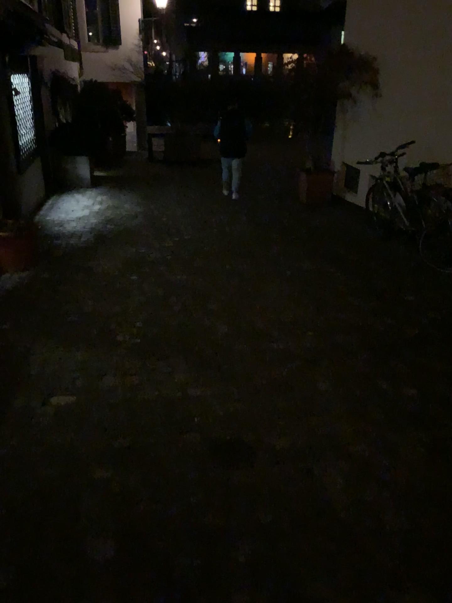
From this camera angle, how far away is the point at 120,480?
1.90m

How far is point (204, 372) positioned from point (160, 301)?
3.68 feet

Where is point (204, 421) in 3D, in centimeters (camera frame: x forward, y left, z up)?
(230, 9, -58)

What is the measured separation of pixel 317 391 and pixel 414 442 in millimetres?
556

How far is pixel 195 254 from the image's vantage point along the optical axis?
499 centimetres

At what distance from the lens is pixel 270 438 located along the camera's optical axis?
219cm

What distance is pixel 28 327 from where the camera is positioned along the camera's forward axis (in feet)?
10.7

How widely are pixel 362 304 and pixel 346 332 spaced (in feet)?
2.04

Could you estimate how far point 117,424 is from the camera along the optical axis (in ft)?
7.37

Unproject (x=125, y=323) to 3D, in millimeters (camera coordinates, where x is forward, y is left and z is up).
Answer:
(3354, 672, -186)

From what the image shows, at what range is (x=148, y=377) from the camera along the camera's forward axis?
105 inches

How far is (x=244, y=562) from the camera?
1.57m

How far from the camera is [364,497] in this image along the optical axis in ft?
6.12

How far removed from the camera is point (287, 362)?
9.48 ft

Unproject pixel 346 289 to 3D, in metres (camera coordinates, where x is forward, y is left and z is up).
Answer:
(4.20, -1.01, 0.04)

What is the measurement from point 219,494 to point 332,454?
0.53m

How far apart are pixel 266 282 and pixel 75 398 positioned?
220 centimetres
